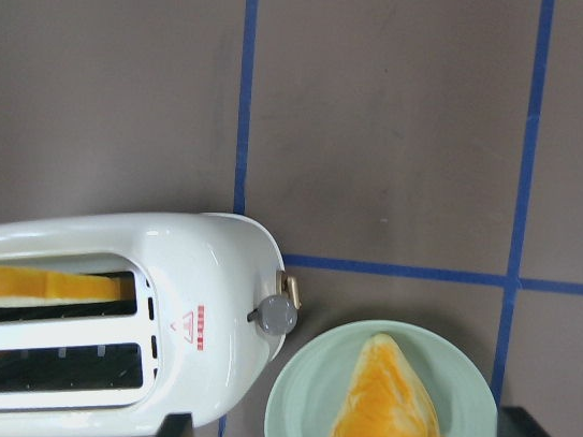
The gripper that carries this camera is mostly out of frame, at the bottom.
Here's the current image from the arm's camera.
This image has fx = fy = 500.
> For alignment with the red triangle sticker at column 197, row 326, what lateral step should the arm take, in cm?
The horizontal offset in the image from the tool tip to the red triangle sticker at column 197, row 326 is 7 cm to the left.
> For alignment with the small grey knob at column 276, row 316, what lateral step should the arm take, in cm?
The horizontal offset in the image from the tool tip to the small grey knob at column 276, row 316 is 3 cm to the left.
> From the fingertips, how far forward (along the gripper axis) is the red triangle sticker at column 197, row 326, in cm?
The along-axis distance from the fingertips to the red triangle sticker at column 197, row 326 works out to 12 cm.
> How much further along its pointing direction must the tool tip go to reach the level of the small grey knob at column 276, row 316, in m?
Measured along the approach axis, the fingertips are short of the small grey knob at column 276, row 316 by 0.14 m.
